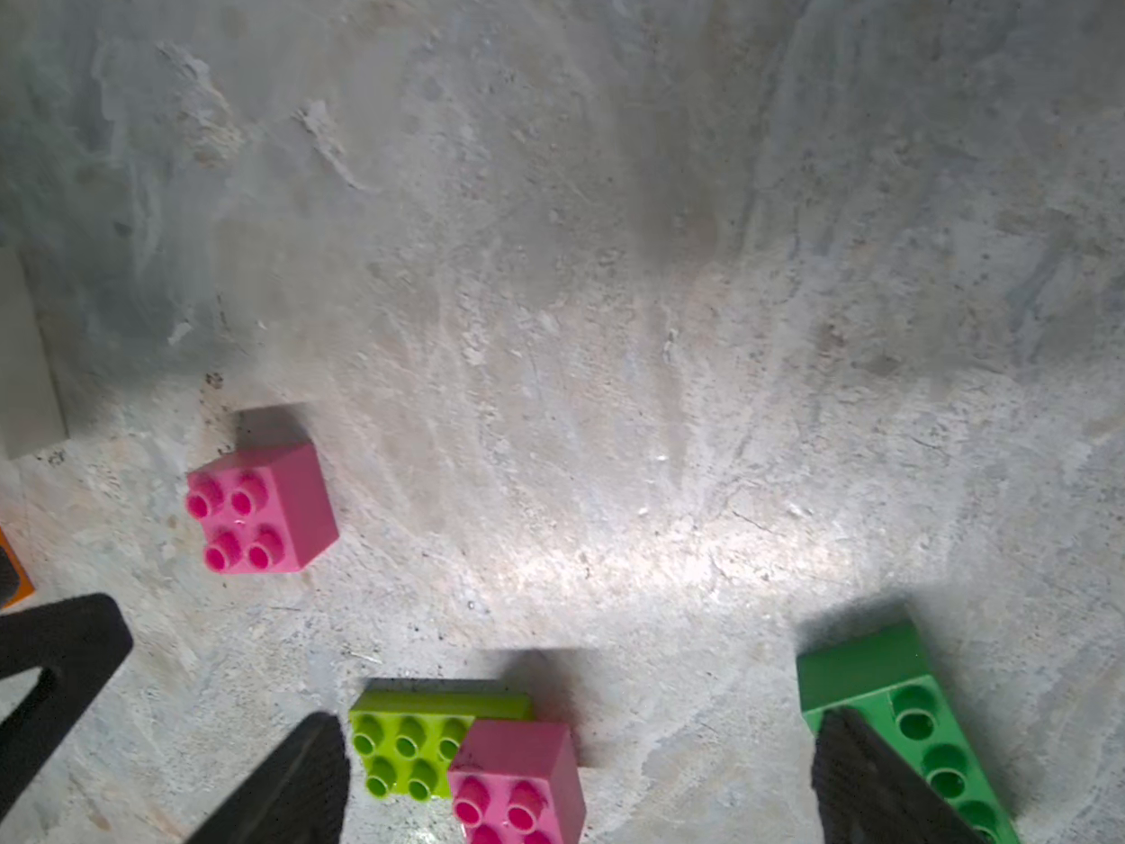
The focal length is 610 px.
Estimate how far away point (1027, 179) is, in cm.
12.7
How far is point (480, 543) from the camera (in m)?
0.184
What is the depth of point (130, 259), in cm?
18.8
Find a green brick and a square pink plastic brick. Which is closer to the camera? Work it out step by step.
Green brick: pixel (408, 727), depth: about 19.7 cm
Square pink plastic brick: pixel (258, 506), depth: about 17.5 cm
Comparison: 17.5 < 19.7
Answer: square pink plastic brick
